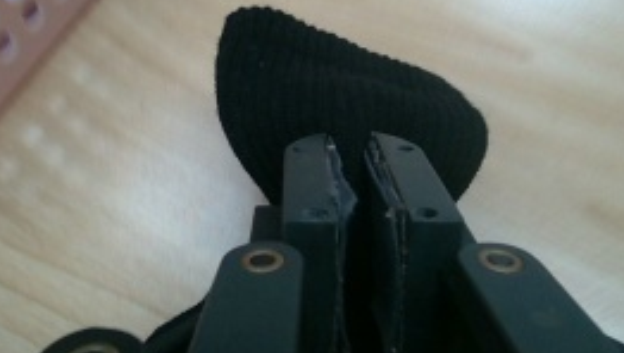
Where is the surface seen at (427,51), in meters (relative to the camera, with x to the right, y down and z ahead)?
(0.046, -0.050, 0.206)

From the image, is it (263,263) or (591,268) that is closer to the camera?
(263,263)

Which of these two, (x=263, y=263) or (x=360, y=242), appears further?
(x=360, y=242)

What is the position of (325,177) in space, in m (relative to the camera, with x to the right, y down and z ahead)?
(0.002, 0.000, 0.091)

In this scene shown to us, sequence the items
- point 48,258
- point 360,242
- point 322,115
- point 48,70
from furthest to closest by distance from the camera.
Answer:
point 48,70, point 48,258, point 322,115, point 360,242

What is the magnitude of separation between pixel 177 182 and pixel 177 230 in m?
0.017

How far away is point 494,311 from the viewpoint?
0.062 meters

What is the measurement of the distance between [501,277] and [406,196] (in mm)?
20

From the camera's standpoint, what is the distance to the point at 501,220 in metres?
0.181

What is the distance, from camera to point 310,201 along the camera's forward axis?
8.3 cm

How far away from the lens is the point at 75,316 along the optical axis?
6.54 inches

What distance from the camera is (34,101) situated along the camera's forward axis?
0.633 feet

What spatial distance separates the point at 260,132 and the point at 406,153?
3.6 cm

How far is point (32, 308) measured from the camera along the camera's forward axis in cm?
16.6

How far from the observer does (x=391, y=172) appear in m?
0.091

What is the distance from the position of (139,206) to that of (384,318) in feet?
0.395

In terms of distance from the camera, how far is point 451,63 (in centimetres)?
20.4

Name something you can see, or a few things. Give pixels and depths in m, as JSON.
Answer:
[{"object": "small black ribbed cloth", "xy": [341, 106], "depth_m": 0.120}]
